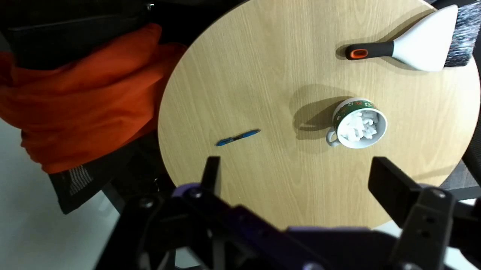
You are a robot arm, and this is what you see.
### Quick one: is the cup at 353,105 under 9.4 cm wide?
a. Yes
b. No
b.

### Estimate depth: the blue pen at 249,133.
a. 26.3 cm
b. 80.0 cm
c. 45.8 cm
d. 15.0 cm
b.

